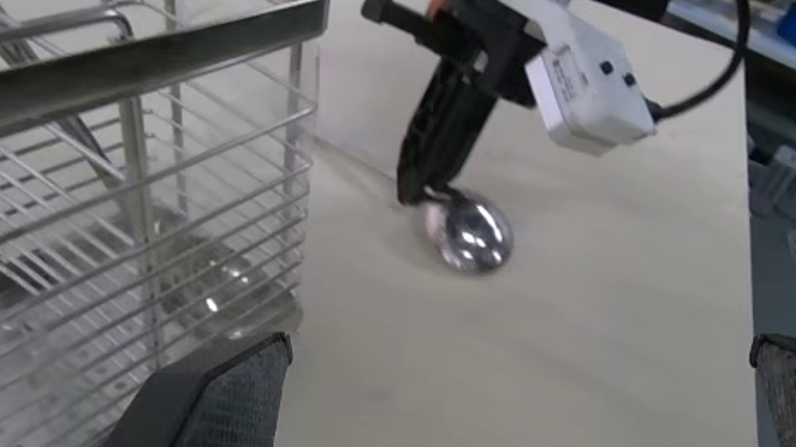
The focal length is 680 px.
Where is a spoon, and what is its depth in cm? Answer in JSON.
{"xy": [471, 234], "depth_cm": 33.4}
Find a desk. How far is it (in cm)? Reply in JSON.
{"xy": [564, 410], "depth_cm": 28.1}
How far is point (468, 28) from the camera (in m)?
0.298
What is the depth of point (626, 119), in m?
0.269
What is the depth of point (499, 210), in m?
0.356
